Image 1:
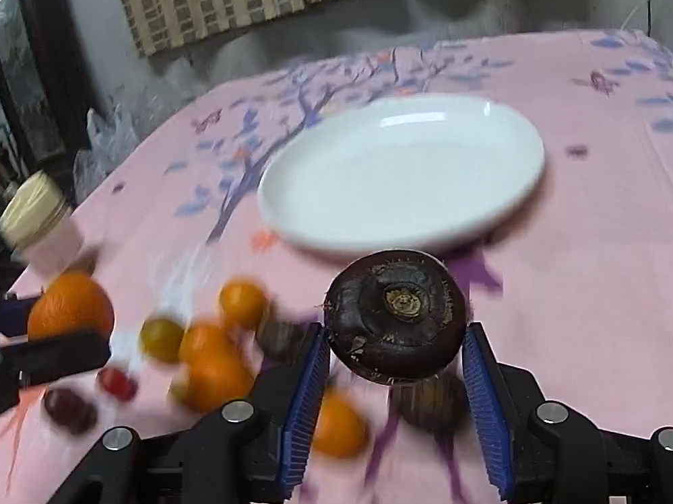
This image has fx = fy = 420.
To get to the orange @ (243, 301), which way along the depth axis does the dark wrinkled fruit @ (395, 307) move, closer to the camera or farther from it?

farther

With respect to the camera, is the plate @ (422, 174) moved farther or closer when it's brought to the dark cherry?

closer

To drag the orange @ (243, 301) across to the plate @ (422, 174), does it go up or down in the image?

up

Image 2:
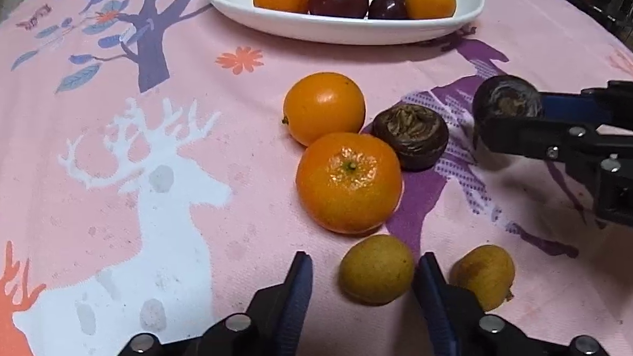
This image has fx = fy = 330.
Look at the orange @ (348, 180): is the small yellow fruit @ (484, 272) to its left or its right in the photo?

right

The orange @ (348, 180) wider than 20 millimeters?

yes

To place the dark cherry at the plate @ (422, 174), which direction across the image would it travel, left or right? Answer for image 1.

right

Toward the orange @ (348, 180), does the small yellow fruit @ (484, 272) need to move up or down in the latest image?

up

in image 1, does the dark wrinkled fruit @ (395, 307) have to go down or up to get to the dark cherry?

down

